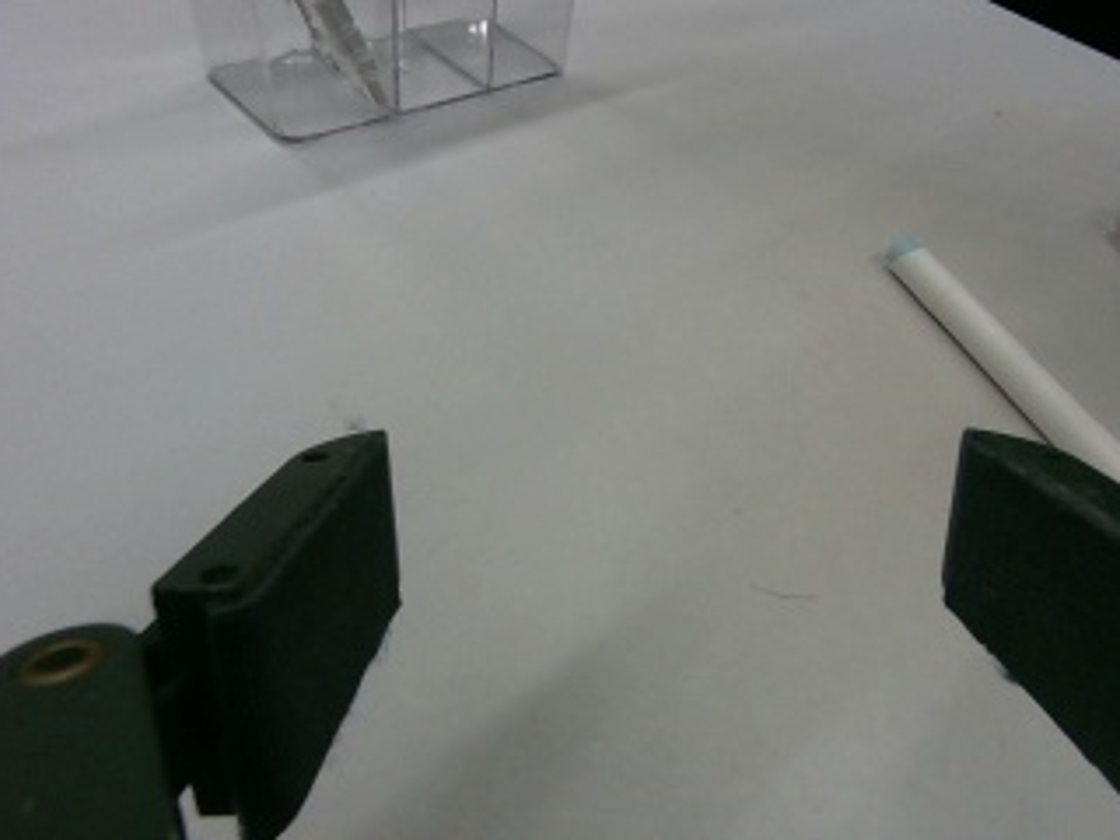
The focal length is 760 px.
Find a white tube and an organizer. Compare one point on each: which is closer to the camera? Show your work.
White tube: pixel (1048, 418), depth ~ 21.3 cm
Organizer: pixel (327, 64), depth ~ 24.0 cm
Compare the depths: 21.3 < 24.0
Answer: white tube
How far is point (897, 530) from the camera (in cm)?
18.7
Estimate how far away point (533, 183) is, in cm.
26.1
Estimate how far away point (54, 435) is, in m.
0.164
